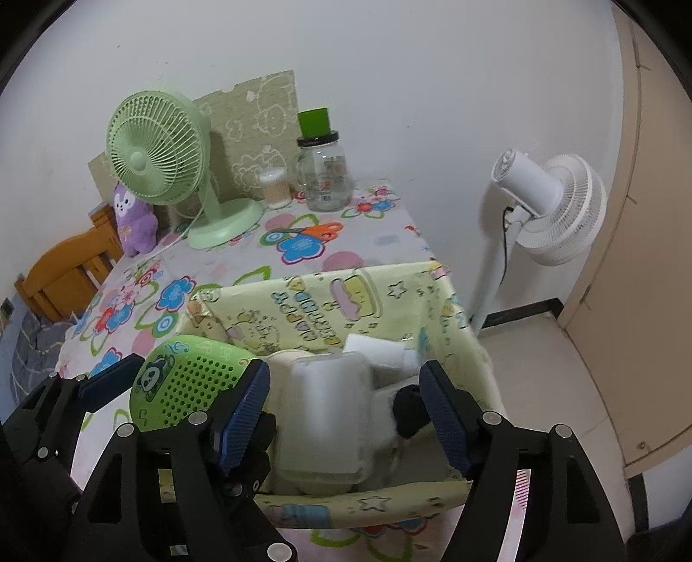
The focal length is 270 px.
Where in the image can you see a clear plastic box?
(325,415)

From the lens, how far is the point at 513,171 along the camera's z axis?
40.9 cm

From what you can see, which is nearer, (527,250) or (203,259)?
(203,259)

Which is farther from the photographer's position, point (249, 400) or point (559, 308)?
point (559, 308)

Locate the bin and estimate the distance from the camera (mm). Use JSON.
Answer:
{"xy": [329, 294], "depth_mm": 193}

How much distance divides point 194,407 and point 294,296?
0.11m

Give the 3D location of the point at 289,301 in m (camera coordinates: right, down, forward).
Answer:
(-0.041, 0.003, 0.195)

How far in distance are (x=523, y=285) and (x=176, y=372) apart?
117.9cm

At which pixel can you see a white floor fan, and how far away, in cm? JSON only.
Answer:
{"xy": [549, 203], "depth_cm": 42.0}

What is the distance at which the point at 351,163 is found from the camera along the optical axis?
1.791 feet

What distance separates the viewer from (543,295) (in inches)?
39.18

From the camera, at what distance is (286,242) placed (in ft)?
1.35

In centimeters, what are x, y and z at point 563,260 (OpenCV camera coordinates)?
(46.7, -7.8, 42.1)

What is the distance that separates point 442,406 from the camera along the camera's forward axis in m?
0.09

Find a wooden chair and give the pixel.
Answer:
[65, 277]

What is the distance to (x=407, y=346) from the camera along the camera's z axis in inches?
9.09

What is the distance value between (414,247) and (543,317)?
3.760 feet

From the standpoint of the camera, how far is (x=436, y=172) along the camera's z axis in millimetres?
572

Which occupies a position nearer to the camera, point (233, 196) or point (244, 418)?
point (244, 418)

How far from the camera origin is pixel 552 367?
0.87 metres

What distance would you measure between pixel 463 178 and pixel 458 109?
0.18 meters
